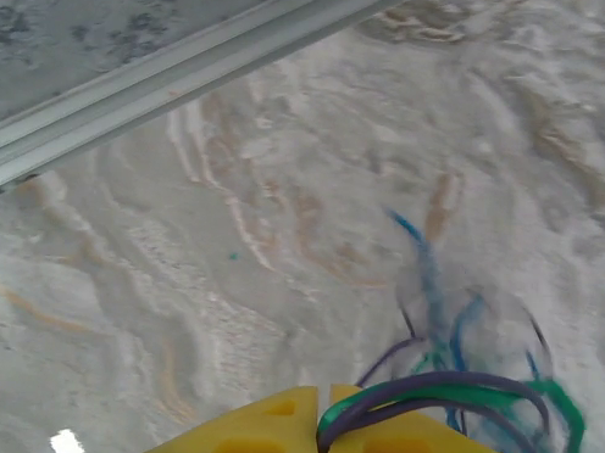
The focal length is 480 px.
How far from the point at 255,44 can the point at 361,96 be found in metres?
0.065

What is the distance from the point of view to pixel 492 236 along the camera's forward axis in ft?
0.792

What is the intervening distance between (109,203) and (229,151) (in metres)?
0.063

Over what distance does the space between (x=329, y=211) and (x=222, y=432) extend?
0.568ft

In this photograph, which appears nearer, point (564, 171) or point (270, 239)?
point (270, 239)

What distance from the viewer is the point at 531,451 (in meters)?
0.214

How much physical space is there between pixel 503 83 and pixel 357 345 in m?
0.166

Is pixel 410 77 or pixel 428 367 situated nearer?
pixel 428 367

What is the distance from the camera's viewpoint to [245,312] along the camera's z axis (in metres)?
0.223

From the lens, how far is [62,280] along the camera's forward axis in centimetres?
22.1

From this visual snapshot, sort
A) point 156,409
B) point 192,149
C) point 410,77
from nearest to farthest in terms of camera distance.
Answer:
point 156,409 → point 192,149 → point 410,77

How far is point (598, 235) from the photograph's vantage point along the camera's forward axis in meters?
0.246

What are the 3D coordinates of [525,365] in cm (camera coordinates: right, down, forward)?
(10.7, 6.7, 22.6)

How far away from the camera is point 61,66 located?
27.4 cm

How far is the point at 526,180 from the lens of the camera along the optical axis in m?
0.251

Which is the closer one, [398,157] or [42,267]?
[42,267]

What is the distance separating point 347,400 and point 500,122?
0.728 feet

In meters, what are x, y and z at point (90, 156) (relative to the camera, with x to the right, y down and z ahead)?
(-0.103, -0.034, 0.236)

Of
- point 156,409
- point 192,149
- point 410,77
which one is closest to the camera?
point 156,409

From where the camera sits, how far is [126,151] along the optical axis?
0.783 feet

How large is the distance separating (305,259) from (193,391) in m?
0.078

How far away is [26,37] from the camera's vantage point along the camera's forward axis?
24.4 centimetres

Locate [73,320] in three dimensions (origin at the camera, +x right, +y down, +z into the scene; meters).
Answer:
(-0.103, 0.043, 0.216)
